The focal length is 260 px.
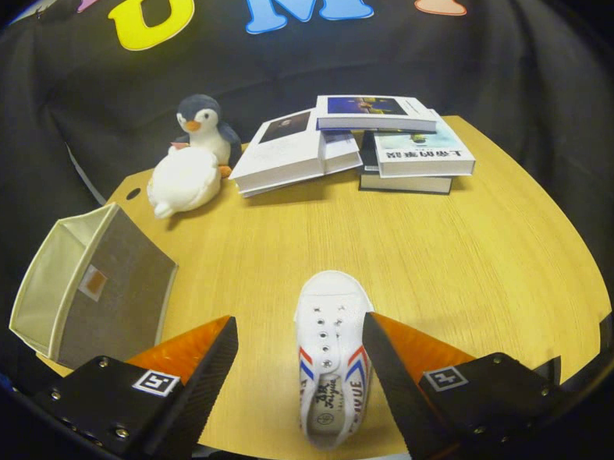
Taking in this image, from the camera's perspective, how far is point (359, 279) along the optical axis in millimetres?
335

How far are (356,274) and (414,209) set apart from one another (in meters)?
0.161

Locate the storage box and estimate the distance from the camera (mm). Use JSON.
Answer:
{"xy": [93, 288], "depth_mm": 215}

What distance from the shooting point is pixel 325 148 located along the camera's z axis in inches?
18.05

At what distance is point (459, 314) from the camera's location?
265 mm

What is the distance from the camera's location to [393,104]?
0.473 m

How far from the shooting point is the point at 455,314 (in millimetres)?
266

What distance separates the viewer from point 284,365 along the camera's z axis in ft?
0.879

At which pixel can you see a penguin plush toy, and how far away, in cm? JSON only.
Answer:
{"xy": [204, 125], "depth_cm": 49.8}

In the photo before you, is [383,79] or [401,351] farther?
[383,79]

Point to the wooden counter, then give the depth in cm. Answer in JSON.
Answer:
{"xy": [456, 257], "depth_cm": 32.0}

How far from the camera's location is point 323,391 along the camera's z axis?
0.200m

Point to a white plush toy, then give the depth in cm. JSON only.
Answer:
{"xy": [182, 181], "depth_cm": 45.6}

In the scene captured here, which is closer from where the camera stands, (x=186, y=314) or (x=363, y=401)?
(x=363, y=401)

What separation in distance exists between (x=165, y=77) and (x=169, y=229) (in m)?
0.571

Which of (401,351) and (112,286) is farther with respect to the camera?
(112,286)

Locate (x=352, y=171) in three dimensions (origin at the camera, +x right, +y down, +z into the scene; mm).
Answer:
(90, -133, 490)

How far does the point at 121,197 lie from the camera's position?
2.227 feet

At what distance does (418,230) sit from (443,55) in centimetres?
63.4

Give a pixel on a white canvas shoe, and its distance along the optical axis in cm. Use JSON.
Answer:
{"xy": [331, 351], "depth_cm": 22.6}

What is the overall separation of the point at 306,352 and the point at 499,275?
28.3 centimetres

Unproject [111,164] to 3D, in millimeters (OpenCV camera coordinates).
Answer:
(-817, -305, 813)
